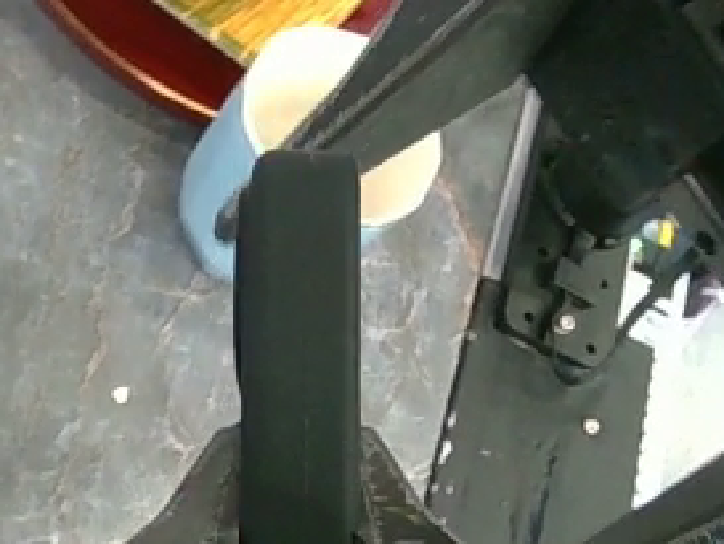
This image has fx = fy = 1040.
- how far behind the spot at x=343, y=508, depth-wise, is the spot at x=404, y=189 (millimetres)?
= 303
- Is the camera more than 700 mm away from the spot at x=62, y=242?
= no
- Tell me: the spot at x=173, y=272 or the spot at x=314, y=524, which is nearer the camera?
= spot at x=314, y=524
- How far is the spot at x=343, y=508 located from the spot at x=271, y=356 (millimetres)?
= 17
- Depth to the spot at x=271, y=356, please. Measure in millimetres.
= 106
- Find the depth of the spot at x=346, y=468. Measure in millimetres.
= 104
- For the log: distance between the spot at x=173, y=272 and the spot at x=346, y=468 (millimetres)?
= 372
